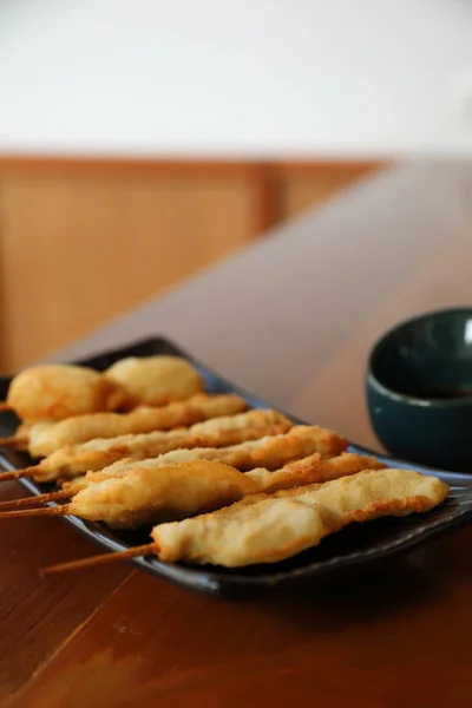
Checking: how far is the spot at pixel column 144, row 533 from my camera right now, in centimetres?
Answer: 62.8 cm
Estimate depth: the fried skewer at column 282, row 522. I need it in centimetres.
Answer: 59.6 cm
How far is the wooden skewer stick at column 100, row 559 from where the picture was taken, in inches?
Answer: 22.5 in
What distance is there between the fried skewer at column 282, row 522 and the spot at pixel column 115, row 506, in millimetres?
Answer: 72 mm
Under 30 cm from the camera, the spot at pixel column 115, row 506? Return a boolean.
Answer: False
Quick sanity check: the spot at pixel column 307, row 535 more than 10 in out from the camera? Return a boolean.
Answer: True
